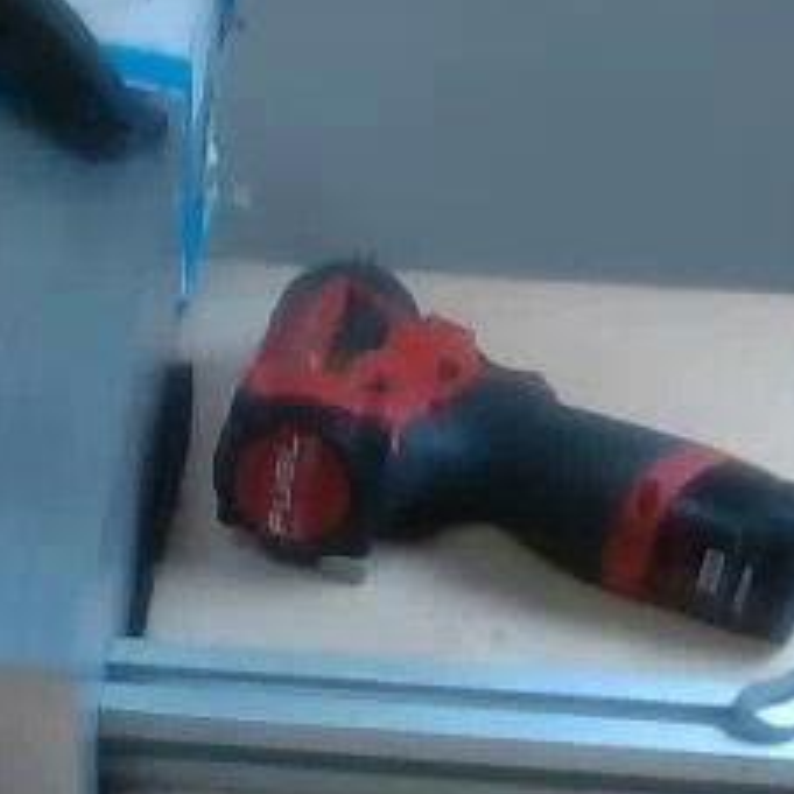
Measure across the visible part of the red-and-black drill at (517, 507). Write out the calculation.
Physical span ≈ 18.1 cm
Opposite edges: (250, 371), (778, 639)
Span in the image = √((778 − 250)² + (639 − 371)²) = 592 px
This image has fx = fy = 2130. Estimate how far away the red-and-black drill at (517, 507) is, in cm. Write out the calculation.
Depth = focal length × physical span ÷ span in the image = 2130 × 18.1 ÷ 592 = 65.1 cm
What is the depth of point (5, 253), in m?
0.671
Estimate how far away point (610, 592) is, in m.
0.679
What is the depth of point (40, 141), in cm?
72.2
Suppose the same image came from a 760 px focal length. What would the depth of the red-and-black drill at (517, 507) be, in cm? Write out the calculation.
Depth = focal length × physical span ÷ span in the image = 760 × 18.1 ÷ 592 = 23.2 cm
